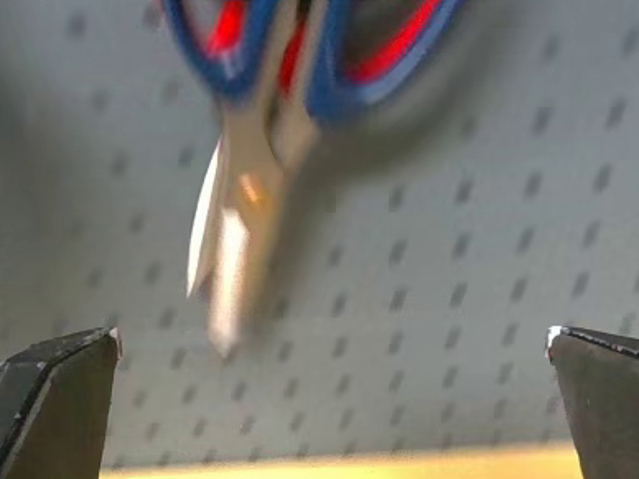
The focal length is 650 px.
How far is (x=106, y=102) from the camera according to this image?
0.216 meters

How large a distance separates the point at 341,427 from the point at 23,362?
0.252 m

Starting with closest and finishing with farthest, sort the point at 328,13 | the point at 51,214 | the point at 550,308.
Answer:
1. the point at 328,13
2. the point at 51,214
3. the point at 550,308

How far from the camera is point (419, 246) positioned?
251 millimetres

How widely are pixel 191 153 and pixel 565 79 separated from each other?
125mm

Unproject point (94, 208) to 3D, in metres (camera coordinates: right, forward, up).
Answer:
(-0.084, 0.239, 0.011)

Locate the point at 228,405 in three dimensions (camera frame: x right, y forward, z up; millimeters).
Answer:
(-44, 304, -80)

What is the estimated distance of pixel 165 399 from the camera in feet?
0.989

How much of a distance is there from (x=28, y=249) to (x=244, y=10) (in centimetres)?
13.5

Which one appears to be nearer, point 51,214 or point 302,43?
point 302,43

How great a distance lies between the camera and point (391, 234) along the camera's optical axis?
0.248 metres

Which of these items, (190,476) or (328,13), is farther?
(190,476)

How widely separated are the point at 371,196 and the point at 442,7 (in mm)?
75

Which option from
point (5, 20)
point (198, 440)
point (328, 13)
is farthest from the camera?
point (198, 440)

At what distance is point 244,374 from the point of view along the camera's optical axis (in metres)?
0.292

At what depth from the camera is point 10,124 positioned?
0.721 ft

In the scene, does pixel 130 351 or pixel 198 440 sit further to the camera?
pixel 198 440

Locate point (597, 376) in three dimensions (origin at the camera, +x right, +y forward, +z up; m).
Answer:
(0.040, 0.095, -0.020)

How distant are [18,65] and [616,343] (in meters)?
0.194

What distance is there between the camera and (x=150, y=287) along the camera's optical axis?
261 millimetres

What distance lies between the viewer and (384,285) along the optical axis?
0.860ft

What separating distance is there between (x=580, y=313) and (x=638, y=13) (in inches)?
4.72

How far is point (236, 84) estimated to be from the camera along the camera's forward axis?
0.184 m
